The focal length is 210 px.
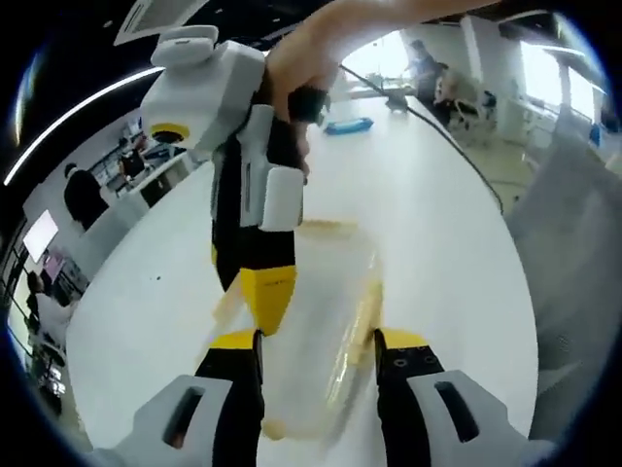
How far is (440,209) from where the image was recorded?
0.864 feet

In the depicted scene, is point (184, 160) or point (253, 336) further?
point (184, 160)

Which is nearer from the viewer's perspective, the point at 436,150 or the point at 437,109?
the point at 436,150

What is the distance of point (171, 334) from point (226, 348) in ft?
0.753

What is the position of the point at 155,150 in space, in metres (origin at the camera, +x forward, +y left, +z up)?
(2.846, 3.140, 1.643)

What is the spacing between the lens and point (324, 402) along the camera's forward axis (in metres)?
0.132

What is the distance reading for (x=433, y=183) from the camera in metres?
0.314

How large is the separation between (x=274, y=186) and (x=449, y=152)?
48.5 centimetres

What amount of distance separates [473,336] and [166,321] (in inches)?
15.27

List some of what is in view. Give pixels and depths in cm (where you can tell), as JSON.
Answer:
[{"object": "white bench", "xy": [437, 224], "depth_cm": 24.5}, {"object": "yellow latch", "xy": [364, 306]}]

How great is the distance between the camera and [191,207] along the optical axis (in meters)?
0.530

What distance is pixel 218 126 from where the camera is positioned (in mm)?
94

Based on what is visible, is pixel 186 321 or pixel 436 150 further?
pixel 436 150

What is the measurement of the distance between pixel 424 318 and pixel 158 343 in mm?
343

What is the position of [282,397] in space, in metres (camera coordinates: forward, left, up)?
(0.141, 0.031, -0.145)

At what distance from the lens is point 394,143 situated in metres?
0.489

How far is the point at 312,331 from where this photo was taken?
0.616 ft

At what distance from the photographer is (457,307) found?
0.158m
